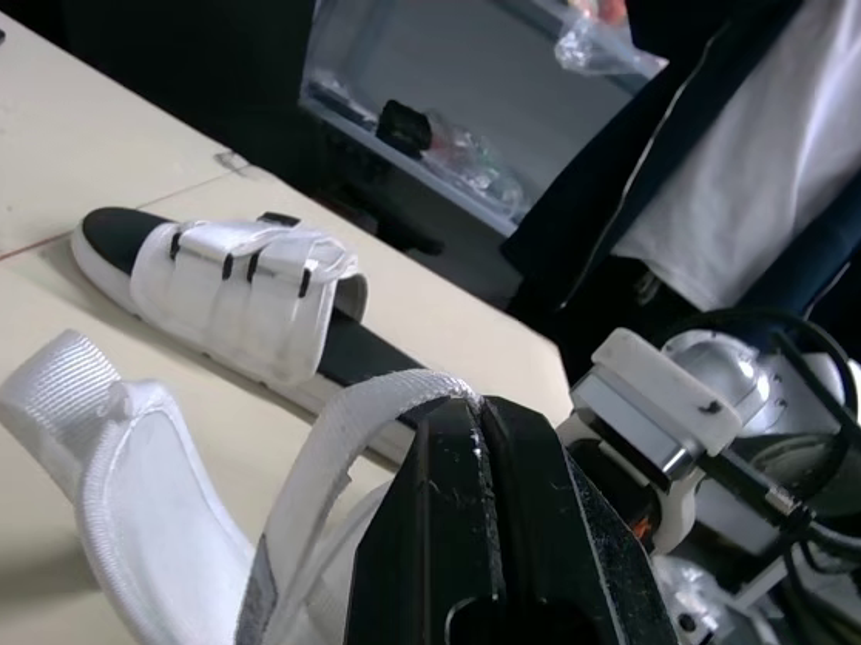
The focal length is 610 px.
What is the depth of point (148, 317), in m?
0.319
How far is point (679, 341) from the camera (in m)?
0.234
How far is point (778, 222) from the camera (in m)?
0.808
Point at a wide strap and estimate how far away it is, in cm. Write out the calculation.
Position in the image: (246, 292)
Opposite edges: (151, 236), (327, 324)
Apparent size = sqrt((327 - 151)^2 + (324 - 236)^2) = 197 px
Actual size ≈ 10.1 cm
Distance = focal length * actual size / apparent size = 610 * 10.1 / 197 = 31.3 cm
